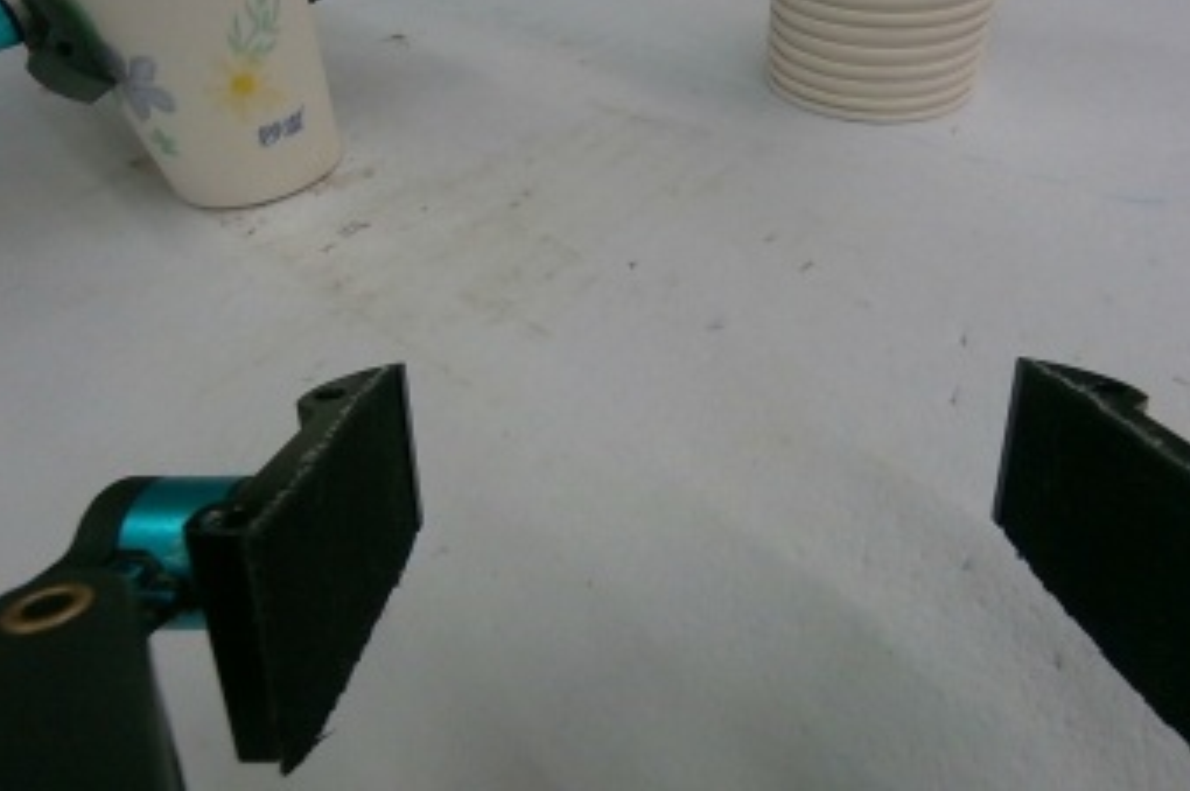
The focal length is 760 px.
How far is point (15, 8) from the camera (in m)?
0.186
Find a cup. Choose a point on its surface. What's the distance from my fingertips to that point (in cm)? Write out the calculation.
Where the fingertips would meet: pixel (685, 414), depth ≈ 11.2 cm
Cup: pixel (880, 12), depth ≈ 22.4 cm
Ahead = object depth - fingertip depth = 22.4 - 11.2 = 11.2 cm
Right of the fingertips ≈ 6.7 cm
Down from the fingertips ≈ -11.3 cm
Straight-line distance = sqrt(ahead^2 + right^2 + down^2) = sqrt(11.2^2 + 6.7^2 + (-11.3)^2) = 17.3 cm
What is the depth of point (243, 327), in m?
0.190
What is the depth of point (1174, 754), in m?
0.108
